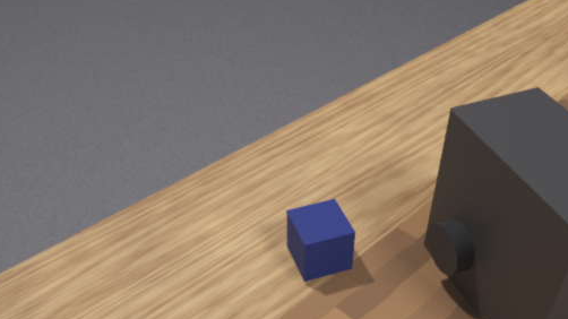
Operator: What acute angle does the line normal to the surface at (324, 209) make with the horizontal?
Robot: Roughly 90 deg.
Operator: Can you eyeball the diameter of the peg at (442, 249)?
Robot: Roughly 0.03 m.
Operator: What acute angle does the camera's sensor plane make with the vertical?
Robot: Roughly 38 deg.
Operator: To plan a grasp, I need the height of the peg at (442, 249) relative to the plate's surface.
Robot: Roughly 0.01 m.
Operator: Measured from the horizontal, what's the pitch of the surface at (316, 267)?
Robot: Roughly 90 deg.
